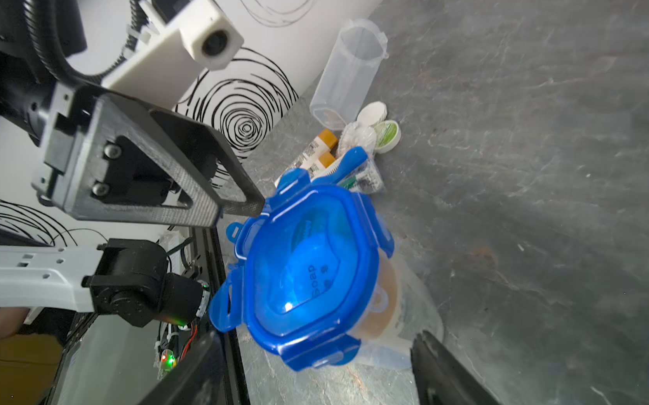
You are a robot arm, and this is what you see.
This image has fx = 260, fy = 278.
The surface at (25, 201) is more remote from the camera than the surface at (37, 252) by 0.211 meters.
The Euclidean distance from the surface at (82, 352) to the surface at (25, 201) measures 0.355 meters.
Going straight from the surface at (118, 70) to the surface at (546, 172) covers 0.322 meters.
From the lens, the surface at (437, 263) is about 0.239 meters away.
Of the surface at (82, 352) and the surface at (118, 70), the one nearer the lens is the surface at (118, 70).
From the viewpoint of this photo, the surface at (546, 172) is 0.223 meters away.
